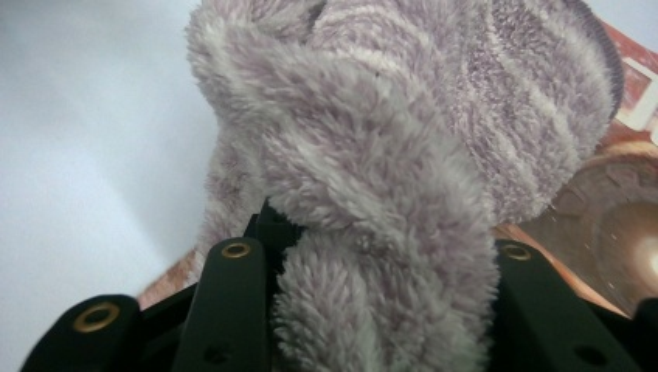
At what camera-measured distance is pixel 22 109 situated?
126 mm

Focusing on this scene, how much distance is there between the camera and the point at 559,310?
2.16 inches

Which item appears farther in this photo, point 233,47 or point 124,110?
point 124,110

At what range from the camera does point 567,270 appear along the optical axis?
0.376ft

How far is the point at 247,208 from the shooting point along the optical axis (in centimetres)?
8.6

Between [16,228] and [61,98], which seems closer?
[16,228]

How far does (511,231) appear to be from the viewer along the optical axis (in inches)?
4.56

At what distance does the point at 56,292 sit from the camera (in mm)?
103

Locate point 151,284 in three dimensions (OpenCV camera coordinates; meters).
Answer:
(-0.056, 0.031, 0.106)

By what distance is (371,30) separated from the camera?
0.234ft

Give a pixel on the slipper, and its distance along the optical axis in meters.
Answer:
(404, 117), 0.063 meters

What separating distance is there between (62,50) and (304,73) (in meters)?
0.134

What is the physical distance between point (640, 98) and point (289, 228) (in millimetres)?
173

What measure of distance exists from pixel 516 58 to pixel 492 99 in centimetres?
1.1

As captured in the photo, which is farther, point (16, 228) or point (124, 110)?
point (124, 110)

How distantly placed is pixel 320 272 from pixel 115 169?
3.88 inches

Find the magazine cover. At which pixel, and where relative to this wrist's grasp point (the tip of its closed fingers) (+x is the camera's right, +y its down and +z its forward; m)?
[613,216], offset (0.097, 0.005, 0.012)

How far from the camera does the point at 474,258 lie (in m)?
0.061

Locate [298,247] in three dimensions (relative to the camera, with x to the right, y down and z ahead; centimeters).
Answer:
(-0.6, 1.2, 6.6)
